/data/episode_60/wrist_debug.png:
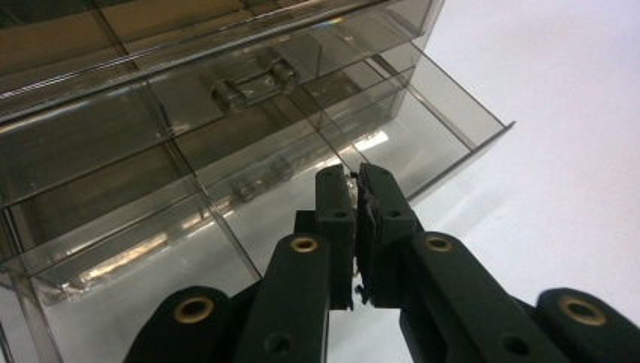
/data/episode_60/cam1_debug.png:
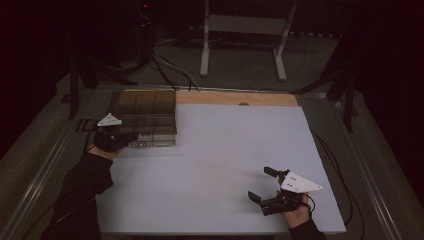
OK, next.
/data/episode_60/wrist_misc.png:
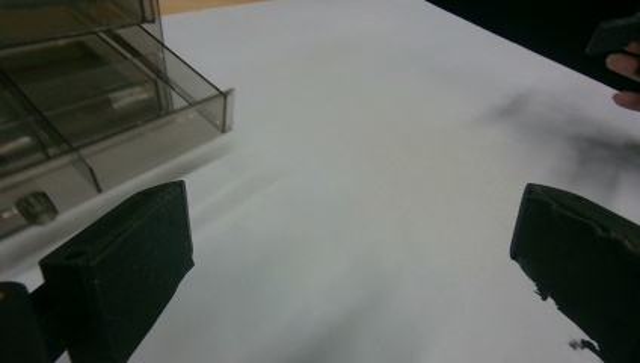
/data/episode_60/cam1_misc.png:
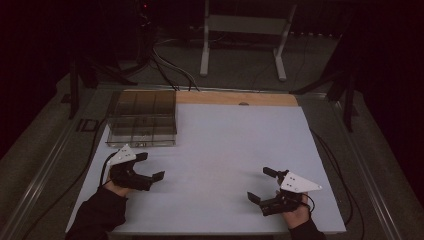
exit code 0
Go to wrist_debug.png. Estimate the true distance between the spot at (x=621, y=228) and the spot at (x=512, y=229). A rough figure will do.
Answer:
3 inches
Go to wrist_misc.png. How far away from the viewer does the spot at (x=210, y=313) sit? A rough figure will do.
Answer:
6 inches
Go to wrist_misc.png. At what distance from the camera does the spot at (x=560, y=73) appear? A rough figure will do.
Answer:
19 inches
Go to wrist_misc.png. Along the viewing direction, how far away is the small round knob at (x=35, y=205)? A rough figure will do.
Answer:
5 inches
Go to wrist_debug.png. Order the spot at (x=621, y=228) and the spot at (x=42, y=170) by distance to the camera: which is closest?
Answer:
the spot at (x=42, y=170)
